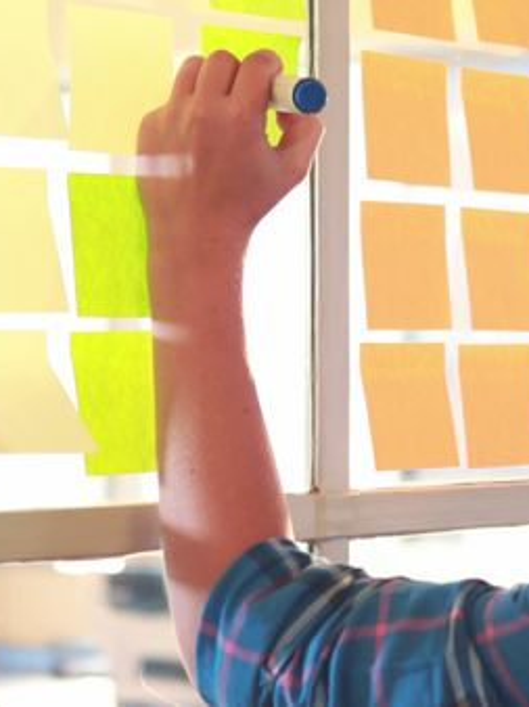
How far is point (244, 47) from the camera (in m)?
1.57
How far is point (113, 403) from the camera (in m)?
1.52
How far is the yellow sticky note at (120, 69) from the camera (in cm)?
151.3
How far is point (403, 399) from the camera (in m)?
1.67
